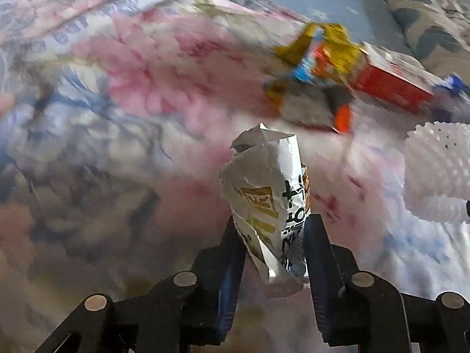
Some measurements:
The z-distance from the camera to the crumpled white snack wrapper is 100 millimeters.
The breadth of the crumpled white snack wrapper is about 26 millimeters.
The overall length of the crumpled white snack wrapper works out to 63 millimeters.
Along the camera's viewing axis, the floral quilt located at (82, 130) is 156 millimeters out.
